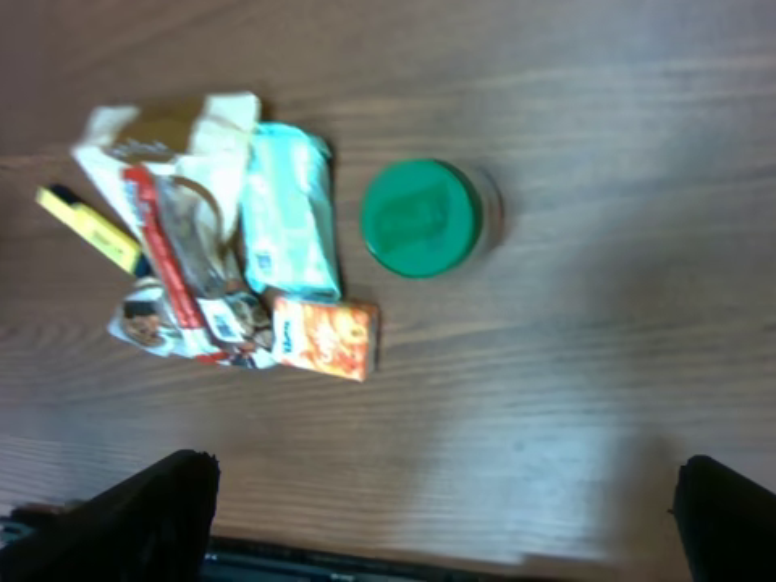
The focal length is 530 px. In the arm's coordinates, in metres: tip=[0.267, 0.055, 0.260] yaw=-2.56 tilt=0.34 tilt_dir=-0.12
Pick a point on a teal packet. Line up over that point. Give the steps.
Teal packet: at (285, 201)
Spot straight below the gripper: (557, 260)
Offset right in the image ≈ -0.190 m
Offset up in the image ≈ 0.037 m
Image right, in the arm's axes = (cos(yaw), sin(yaw)) = (cos(-2.56), sin(-2.56)) = (-0.836, -0.549)
Image up, in the arm's axes = (-sin(yaw), cos(yaw)) = (0.549, -0.836)
Move = offset right * image right + offset up * image up = -0.190 * (-0.836, -0.549) + 0.037 * (0.549, -0.836) = (0.179, 0.073) m
Target = tip + move = (0.267, 0.055) + (0.179, 0.073) = (0.446, 0.128) m
Distance to move = sqrt(0.179^2 + 0.073^2) = 0.193 m
Lined up to begin with (within 0.02 m)? 0.193 >= 0.02, so no
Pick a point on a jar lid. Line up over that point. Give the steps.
Jar lid: at (422, 217)
Spot straight below the gripper: (557, 260)
Offset right in the image ≈ -0.067 m
Offset up in the image ≈ 0.032 m
Image right, in the arm's axes = (cos(yaw), sin(yaw)) = (cos(-2.56), sin(-2.56)) = (-0.836, -0.549)
Image up, in the arm's axes = (-sin(yaw), cos(yaw)) = (0.549, -0.836)
Move = offset right * image right + offset up * image up = -0.067 * (-0.836, -0.549) + 0.032 * (0.549, -0.836) = (0.074, 0.010) m
Target = tip + move = (0.267, 0.055) + (0.074, 0.010) = (0.341, 0.065) m
Distance to move = sqrt(0.074^2 + 0.010^2) = 0.075 m
Lined up to begin with (within 0.02 m)? 0.075 >= 0.02, so no
